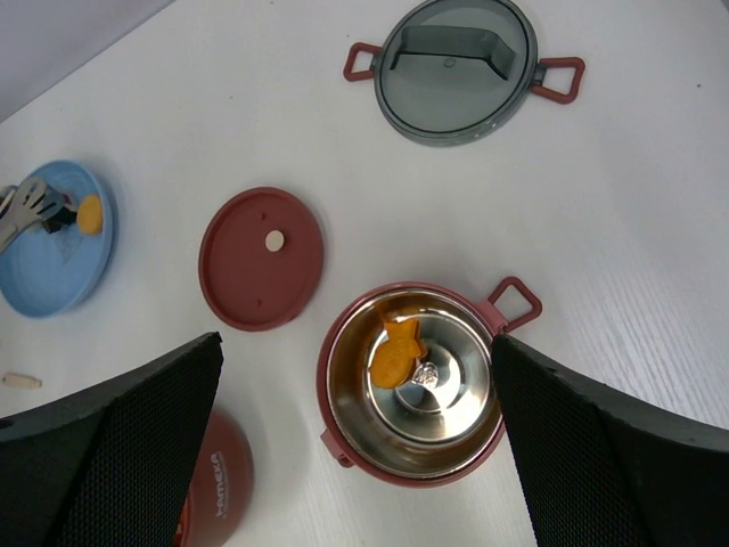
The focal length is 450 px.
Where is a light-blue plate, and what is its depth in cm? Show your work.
Location: (49, 270)
Edge pixels: (33, 317), (86, 168)
Size in pixels = √((86 - 33)² + (317 - 168)²) = 158 px
True size ≈ 19.5 cm
Depth = focal length × true size / size in pixels = 450 × 19.5 / 158 = 55.5 cm
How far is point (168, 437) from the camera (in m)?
0.107
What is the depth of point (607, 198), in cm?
34.6
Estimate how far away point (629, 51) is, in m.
0.355
